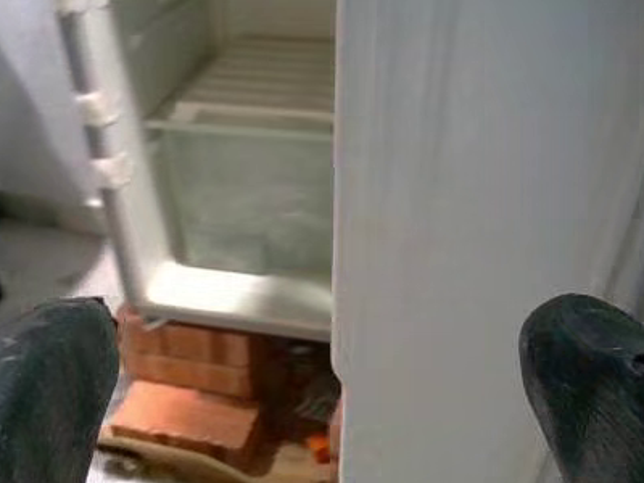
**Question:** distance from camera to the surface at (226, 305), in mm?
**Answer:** It's about 882 millimetres away.

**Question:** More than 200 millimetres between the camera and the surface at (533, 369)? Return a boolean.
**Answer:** False

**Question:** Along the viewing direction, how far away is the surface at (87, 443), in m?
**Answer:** Roughly 0.086 metres.

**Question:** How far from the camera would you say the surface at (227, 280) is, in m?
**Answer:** I'd say 0.916 metres.

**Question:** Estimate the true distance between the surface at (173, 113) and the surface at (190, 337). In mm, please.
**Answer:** Straight line: 314 millimetres.

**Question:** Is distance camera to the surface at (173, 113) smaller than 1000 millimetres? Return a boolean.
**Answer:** True

